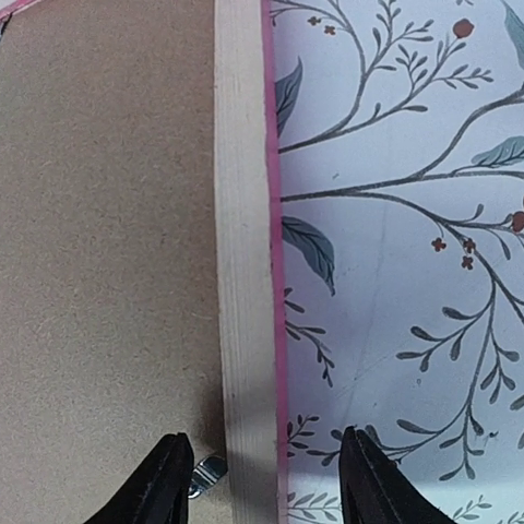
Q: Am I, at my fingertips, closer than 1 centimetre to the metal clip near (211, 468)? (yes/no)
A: No.
